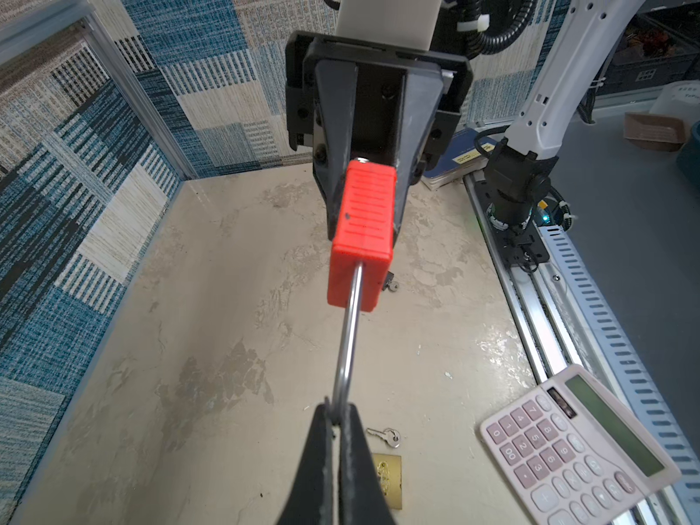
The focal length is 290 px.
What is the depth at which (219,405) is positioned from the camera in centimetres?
43.9

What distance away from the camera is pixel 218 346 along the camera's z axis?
19.47 inches

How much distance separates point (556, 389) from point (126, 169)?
0.88m

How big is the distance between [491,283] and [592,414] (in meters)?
0.20

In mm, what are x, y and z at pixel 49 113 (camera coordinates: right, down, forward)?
(-539, -250, 497)

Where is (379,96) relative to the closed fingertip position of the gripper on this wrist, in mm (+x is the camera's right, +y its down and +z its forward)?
(20, -132, 62)

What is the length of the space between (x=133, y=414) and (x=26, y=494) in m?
0.16

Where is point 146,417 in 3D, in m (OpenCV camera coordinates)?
(-0.312, 0.221, 0.445)

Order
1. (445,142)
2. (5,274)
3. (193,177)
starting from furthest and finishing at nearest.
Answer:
(193,177) > (5,274) > (445,142)

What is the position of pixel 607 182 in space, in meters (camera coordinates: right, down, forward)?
(0.486, -0.143, 0.572)

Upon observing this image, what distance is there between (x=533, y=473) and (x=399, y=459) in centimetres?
14.5

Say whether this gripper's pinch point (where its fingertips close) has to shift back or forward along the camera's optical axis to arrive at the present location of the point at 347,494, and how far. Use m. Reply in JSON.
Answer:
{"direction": "back", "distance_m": 0.032}

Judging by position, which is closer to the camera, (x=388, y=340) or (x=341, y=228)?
(x=341, y=228)

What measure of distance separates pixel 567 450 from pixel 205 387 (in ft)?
1.58

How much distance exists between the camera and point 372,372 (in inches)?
17.23

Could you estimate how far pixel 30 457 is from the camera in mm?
439

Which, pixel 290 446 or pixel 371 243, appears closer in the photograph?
pixel 371 243

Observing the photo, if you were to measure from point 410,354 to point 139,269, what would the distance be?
1.919ft

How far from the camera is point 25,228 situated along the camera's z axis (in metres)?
0.45

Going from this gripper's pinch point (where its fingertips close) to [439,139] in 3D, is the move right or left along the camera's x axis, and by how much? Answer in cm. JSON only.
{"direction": "right", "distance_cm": 5.9}

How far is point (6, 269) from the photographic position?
16.82 inches

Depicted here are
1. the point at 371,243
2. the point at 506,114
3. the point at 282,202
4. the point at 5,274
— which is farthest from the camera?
the point at 506,114

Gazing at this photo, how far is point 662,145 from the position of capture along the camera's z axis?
59.0 cm

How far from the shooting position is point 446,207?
0.60 m

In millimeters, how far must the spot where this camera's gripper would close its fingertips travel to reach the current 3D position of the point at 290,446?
359

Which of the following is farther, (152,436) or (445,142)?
(152,436)

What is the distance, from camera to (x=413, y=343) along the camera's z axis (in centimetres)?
45.3
